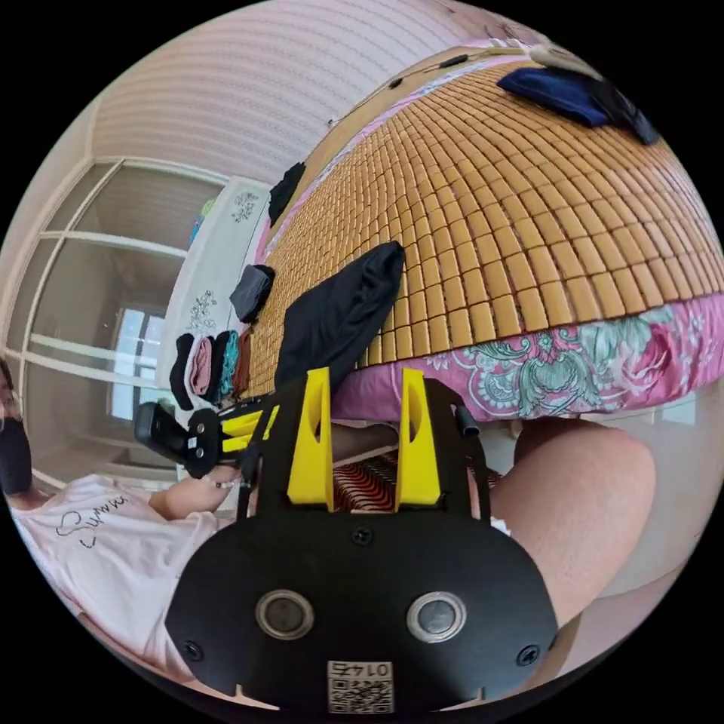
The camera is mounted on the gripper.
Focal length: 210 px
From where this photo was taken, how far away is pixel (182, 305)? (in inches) Roughly 44.2 inches from the viewpoint.
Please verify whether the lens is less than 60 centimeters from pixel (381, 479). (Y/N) Y
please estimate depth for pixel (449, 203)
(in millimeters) That's 234 millimeters.
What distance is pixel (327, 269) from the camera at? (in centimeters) Close to 48.3 centimeters.
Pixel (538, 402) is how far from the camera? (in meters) I'd say 0.162 meters.
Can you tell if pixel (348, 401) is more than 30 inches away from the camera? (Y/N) N
